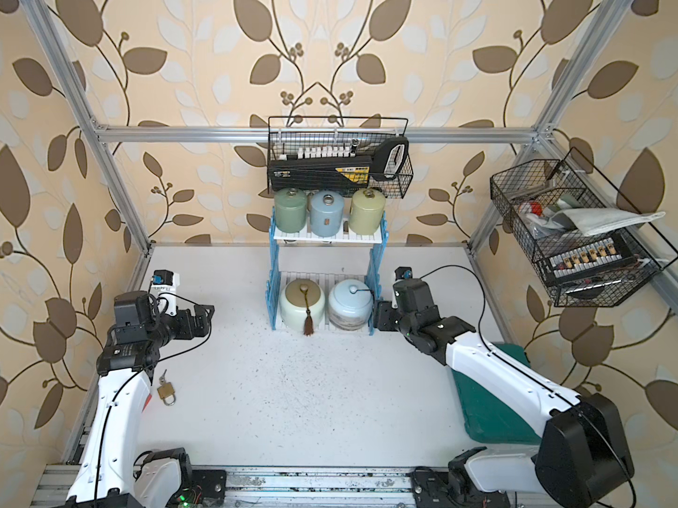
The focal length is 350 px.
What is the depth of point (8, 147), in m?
0.679
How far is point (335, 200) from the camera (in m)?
0.820
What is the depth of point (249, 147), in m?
0.983
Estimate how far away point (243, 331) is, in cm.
101.2
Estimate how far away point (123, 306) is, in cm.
58.0
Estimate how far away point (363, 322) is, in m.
0.941
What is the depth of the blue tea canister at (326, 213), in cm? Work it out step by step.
Edges: (309, 213), (343, 213)
True span ≈ 8.1 cm
Apparent span = 343 − 309 = 34 px
Distance from the camera = focal length × true span ÷ apparent span = 350 × 8.1 ÷ 34 = 83.4 cm
